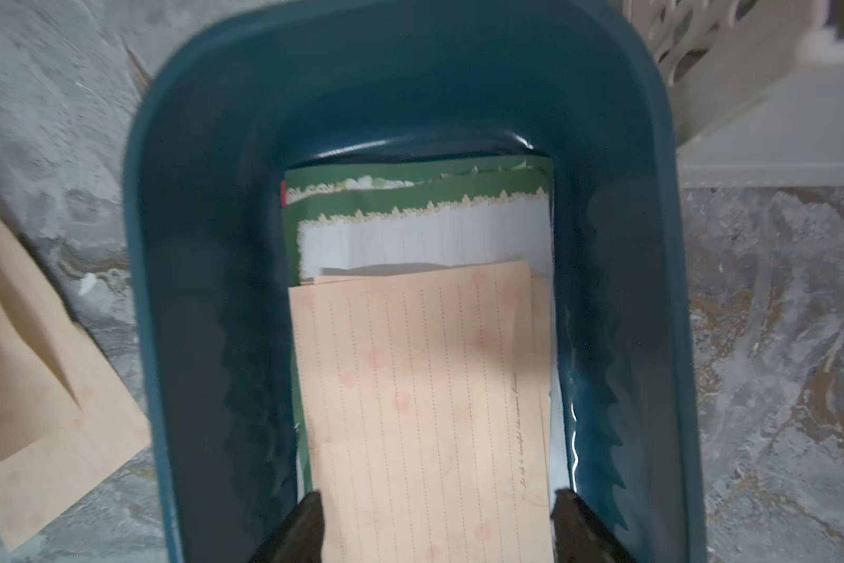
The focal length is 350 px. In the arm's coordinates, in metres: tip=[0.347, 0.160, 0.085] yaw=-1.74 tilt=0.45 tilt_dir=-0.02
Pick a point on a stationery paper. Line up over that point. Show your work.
Stationery paper: at (30, 487)
Spot straight below the gripper: (455, 425)
Gap right in the picture: about -0.233 m
Gap up in the picture: about -0.045 m
Picture right, in the arm's axes = (cos(yaw), sin(yaw)) = (cos(-1.74), sin(-1.74)) = (-0.168, -0.986)
Picture up, in the arm's axes = (-sin(yaw), cos(yaw)) = (0.986, -0.168)
Move = gap right * picture right + gap up * picture up = -0.233 * (-0.168, -0.986) + (-0.045) * (0.986, -0.168) = (-0.005, 0.237) m
Target = tip + move = (0.347, 0.160) + (-0.005, 0.237) = (0.342, 0.397) m
Distance to move = sqrt((-0.005)^2 + 0.237^2) = 0.237 m
Lined up to begin with (within 0.02 m)? 0.237 >= 0.02, so no
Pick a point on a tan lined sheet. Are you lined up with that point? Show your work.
Tan lined sheet: at (450, 529)
Spot straight below the gripper: (455, 425)
Gap right in the picture: about -0.001 m
Gap up in the picture: about -0.045 m
Picture right, in the arm's axes = (cos(yaw), sin(yaw)) = (cos(-1.74), sin(-1.74)) = (-0.168, -0.986)
Picture up, in the arm's axes = (-sin(yaw), cos(yaw)) = (0.986, -0.168)
Move = gap right * picture right + gap up * picture up = -0.001 * (-0.168, -0.986) + (-0.045) * (0.986, -0.168) = (-0.044, 0.009) m
Target = tip + move = (0.347, 0.160) + (-0.044, 0.009) = (0.303, 0.169) m
Distance to move = sqrt((-0.044)^2 + 0.009^2) = 0.045 m
Lined up (within 0.02 m)? 0.045 >= 0.02, so no
